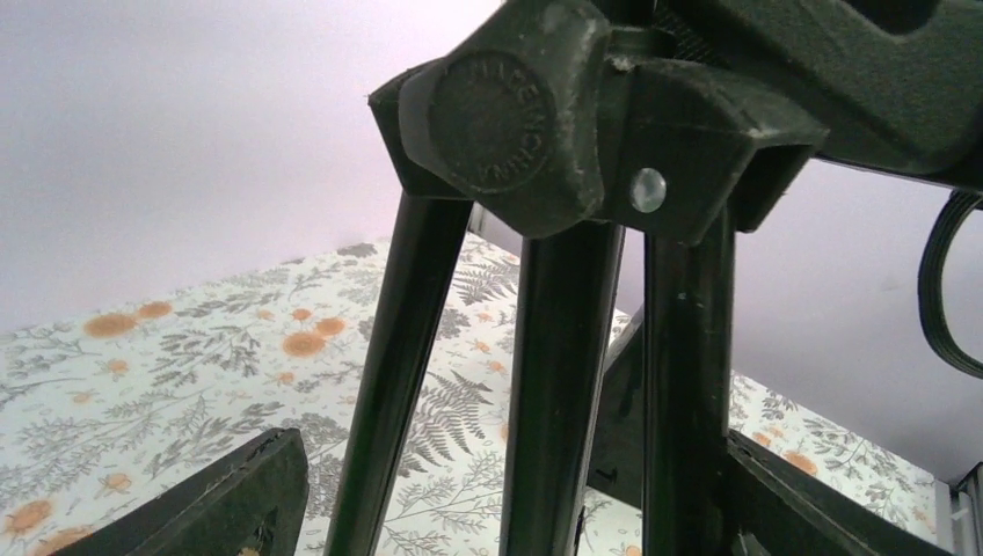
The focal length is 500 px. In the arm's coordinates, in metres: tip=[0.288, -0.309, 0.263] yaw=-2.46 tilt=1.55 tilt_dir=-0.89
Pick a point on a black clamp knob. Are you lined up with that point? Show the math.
Black clamp knob: at (500, 104)
Spot straight below the gripper: (503, 457)
Error right in the image ≈ -0.011 m
Error up in the image ≈ -0.008 m (measured in the arm's xy plane; from this camera angle, the point appears above the landing spot)
Image right, in the arm's axes = (cos(yaw), sin(yaw)) = (cos(-2.46), sin(-2.46)) = (-0.777, -0.630)
Image up, in the arm's axes = (-sin(yaw), cos(yaw)) = (0.630, -0.777)
Move = error right * image right + error up * image up = -0.011 * (-0.777, -0.630) + (-0.008) * (0.630, -0.777) = (0.004, 0.013) m
Goal = tip + move = (0.288, -0.309) + (0.004, 0.013) = (0.292, -0.296) m
Length of the move = sqrt(0.004^2 + 0.013^2) = 0.014 m
Lined up (within 0.02 m)? 0.014 < 0.02, so yes
